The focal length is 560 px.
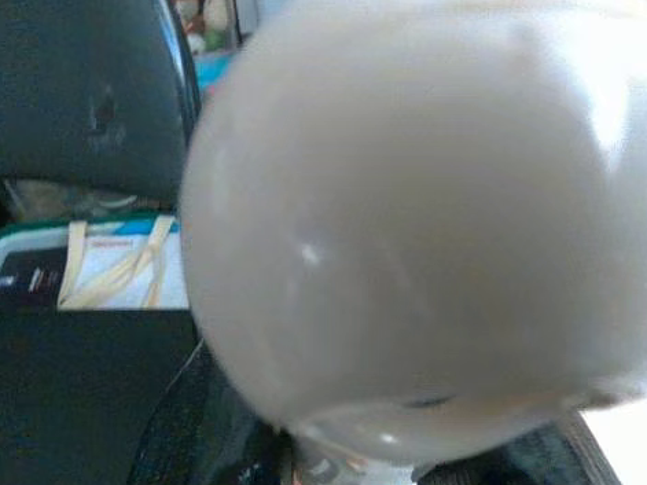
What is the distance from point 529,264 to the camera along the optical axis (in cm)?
6.3

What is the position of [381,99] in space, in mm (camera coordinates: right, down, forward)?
(7, -17, 66)

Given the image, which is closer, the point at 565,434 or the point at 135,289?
the point at 565,434

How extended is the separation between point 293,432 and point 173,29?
30.4 centimetres

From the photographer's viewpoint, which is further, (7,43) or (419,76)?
(7,43)

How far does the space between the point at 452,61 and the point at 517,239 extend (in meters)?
0.023

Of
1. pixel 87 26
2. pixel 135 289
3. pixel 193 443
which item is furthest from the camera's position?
pixel 135 289

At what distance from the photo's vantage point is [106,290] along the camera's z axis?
75.8 cm

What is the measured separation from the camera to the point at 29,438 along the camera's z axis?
1.382 ft

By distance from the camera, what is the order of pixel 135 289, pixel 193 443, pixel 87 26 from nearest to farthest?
1. pixel 193 443
2. pixel 87 26
3. pixel 135 289

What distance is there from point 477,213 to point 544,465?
0.029 m

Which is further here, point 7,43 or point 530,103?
point 7,43

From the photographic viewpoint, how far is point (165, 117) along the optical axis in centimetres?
33.5

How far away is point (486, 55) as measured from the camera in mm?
70

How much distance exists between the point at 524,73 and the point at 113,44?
0.307m

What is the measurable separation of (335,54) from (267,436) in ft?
0.155

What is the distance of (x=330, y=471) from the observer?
0.262 feet

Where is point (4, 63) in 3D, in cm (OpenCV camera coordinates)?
(-19.0, -10.6, 33.0)

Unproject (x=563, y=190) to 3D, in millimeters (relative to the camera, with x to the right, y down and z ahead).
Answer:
(28, -6, 65)

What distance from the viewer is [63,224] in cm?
82.6

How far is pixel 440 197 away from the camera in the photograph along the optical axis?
0.209 feet

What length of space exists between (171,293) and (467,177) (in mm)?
730

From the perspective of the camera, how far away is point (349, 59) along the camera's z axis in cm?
7.0
